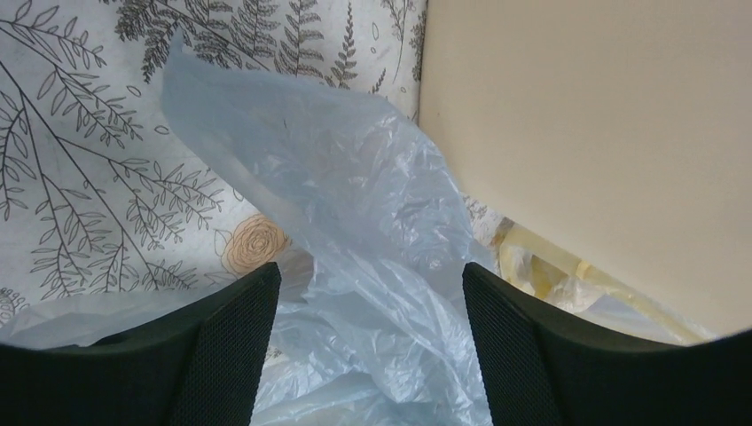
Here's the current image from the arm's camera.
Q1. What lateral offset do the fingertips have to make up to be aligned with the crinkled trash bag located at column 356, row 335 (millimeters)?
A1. Left: 10 mm

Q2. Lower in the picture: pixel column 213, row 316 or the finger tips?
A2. Pixel column 213, row 316

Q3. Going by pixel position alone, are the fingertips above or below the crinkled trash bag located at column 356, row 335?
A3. Above

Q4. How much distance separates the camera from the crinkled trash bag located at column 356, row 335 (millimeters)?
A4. 204 mm

